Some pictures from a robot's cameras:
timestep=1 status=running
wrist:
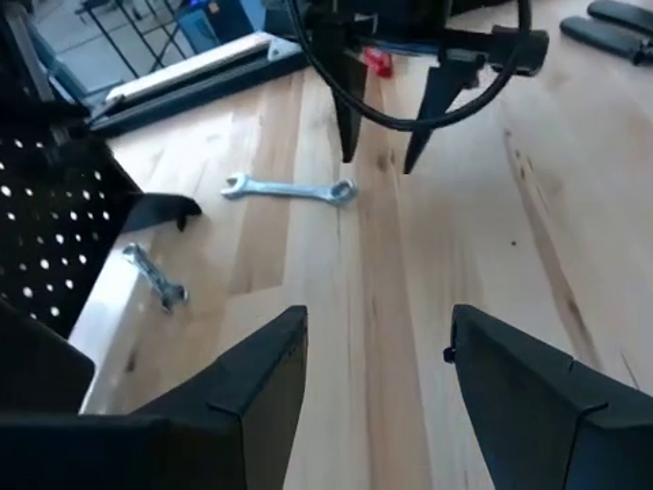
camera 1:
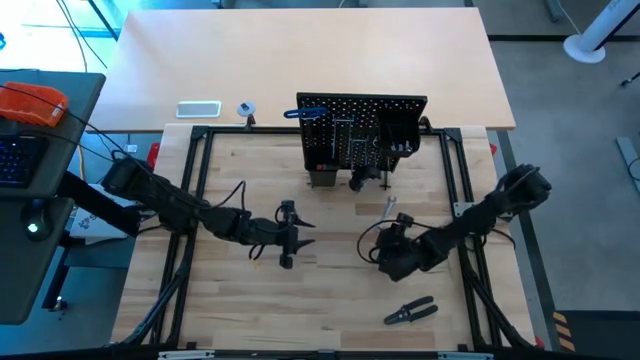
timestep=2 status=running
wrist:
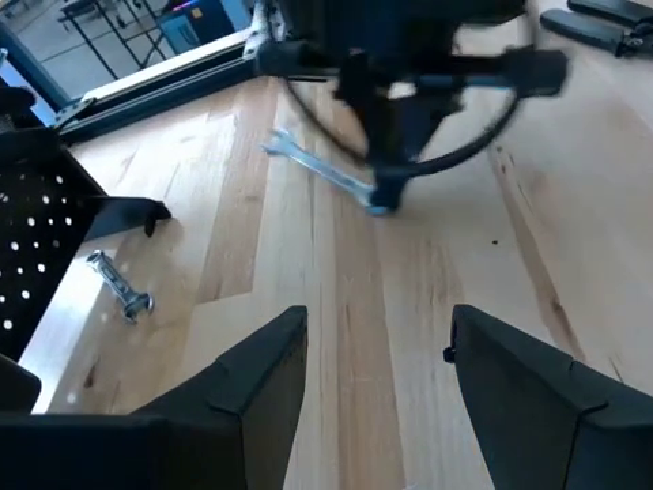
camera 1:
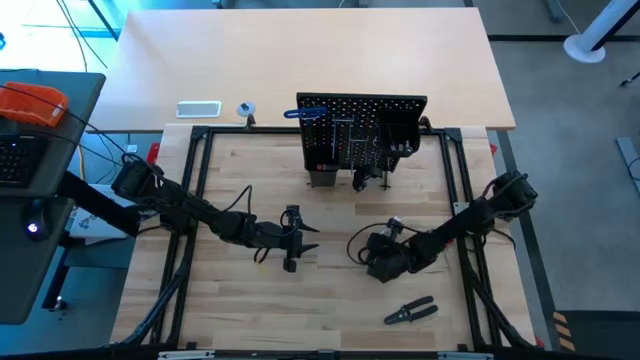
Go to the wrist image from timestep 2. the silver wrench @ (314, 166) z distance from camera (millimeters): 356
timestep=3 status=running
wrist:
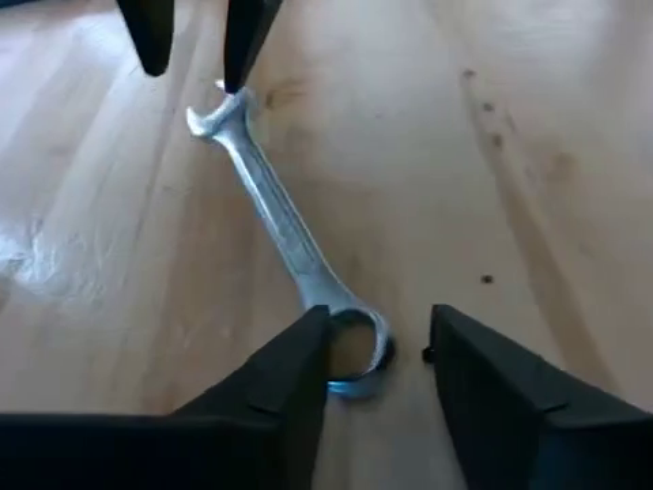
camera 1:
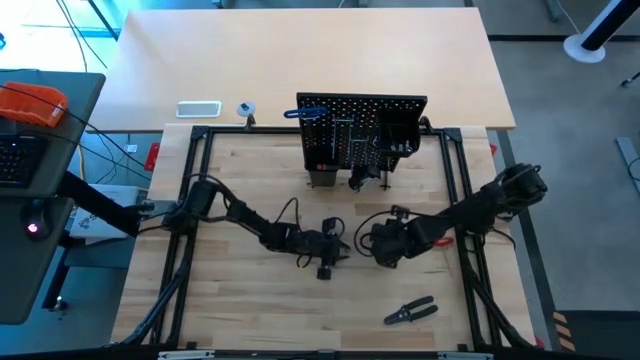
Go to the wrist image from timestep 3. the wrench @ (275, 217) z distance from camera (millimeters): 152
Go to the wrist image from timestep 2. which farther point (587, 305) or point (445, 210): point (445, 210)
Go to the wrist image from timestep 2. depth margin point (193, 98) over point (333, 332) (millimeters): 296
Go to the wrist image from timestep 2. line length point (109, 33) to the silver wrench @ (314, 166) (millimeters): 3372
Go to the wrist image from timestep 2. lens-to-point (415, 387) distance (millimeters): 208
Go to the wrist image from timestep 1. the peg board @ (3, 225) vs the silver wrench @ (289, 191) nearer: peg board
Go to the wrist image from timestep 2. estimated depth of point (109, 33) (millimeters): 3059
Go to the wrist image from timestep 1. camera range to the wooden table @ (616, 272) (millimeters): 224
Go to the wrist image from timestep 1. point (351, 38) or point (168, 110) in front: point (351, 38)
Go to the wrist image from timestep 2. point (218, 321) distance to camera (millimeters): 284
